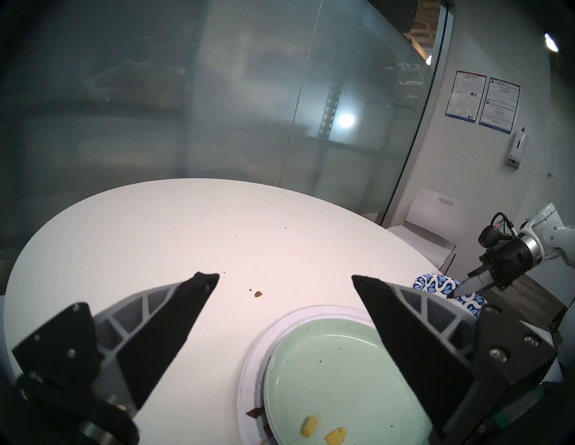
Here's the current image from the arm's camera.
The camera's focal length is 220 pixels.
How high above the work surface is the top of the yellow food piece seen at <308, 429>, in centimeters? 2.1
